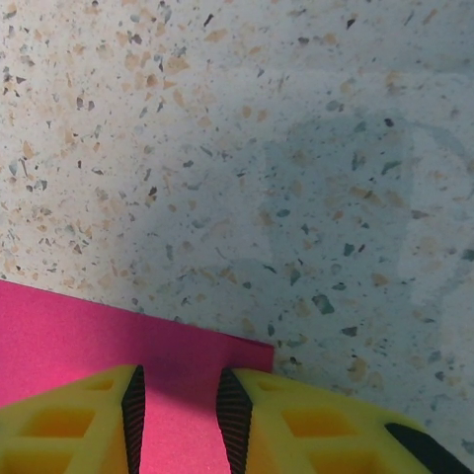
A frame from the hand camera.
**Question:** Is the paper at (31, 335) positioned less than 0.8 inches from the arm's fingertips?
**Answer:** No.

